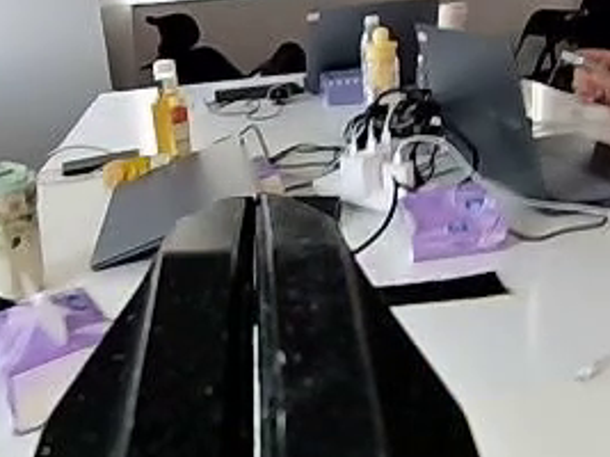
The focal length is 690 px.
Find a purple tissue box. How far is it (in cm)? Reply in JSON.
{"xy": [453, 218], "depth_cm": 80.3}
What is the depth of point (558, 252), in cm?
78.4
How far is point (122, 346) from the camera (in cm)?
6.9
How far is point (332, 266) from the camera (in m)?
0.076
